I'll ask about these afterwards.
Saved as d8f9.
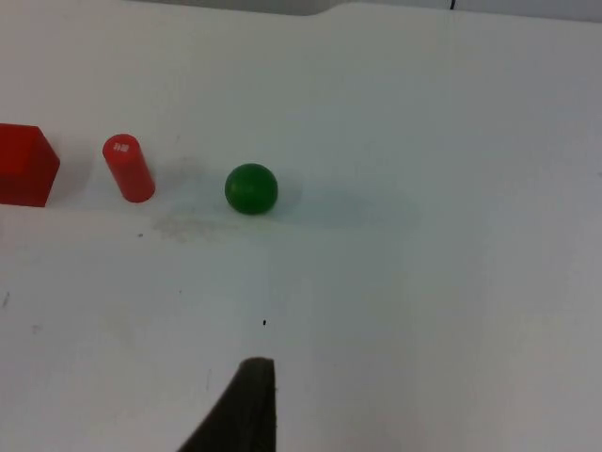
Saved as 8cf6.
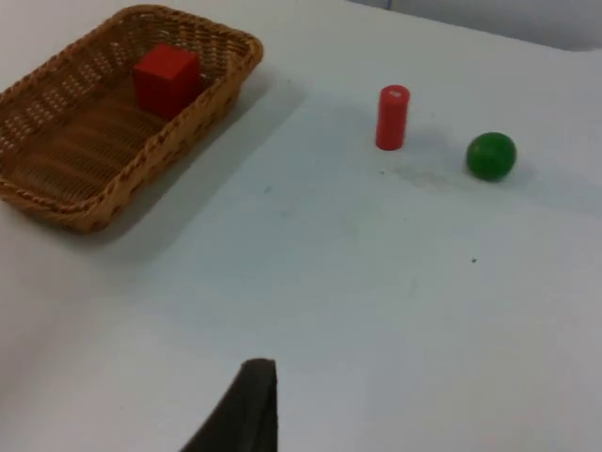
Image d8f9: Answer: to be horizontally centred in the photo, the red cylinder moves right.
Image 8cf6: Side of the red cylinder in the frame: right.
